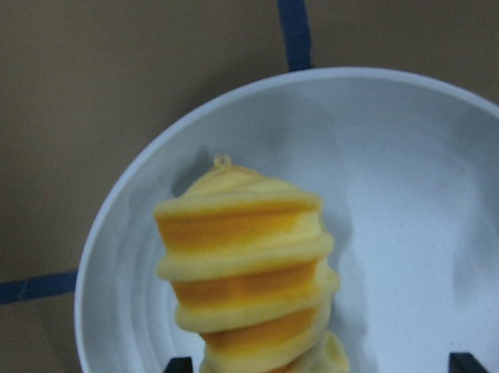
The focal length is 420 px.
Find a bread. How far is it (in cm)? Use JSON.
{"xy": [250, 295], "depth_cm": 12.6}
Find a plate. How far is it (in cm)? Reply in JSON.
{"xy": [429, 223], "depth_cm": 16.9}
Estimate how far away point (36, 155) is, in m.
0.168
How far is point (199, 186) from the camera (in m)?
0.135
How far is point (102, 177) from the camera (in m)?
0.169
